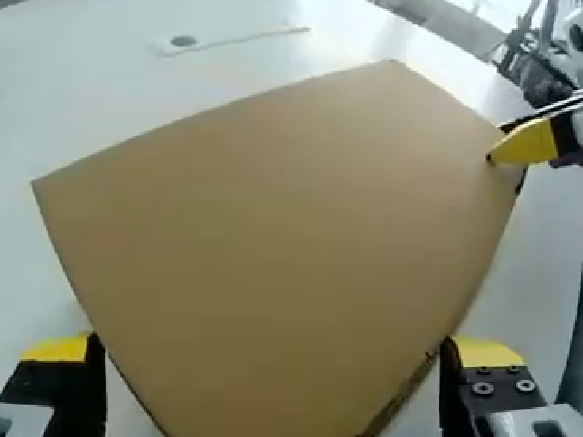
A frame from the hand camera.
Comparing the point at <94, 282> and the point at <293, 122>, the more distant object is the point at <293, 122>.
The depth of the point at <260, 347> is 10 cm.
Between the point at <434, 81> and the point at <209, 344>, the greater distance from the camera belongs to the point at <434, 81>.
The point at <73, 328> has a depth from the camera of 16 cm.
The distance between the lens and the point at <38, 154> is 23 cm.
